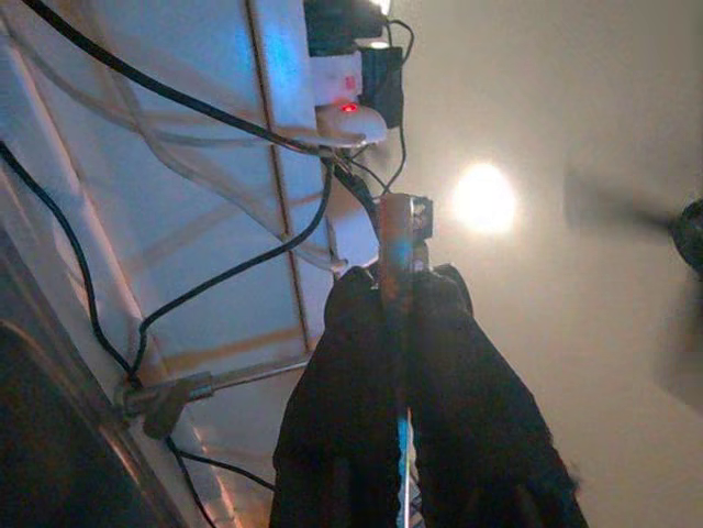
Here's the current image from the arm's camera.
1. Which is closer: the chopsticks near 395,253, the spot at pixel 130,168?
The chopsticks near 395,253
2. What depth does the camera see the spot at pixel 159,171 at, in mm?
365 millimeters
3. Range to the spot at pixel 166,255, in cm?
41.3 centimeters
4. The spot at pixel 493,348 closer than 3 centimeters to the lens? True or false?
False
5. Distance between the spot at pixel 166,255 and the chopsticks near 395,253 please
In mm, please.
372 millimeters
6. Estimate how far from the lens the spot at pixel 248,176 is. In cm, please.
38.6 centimeters
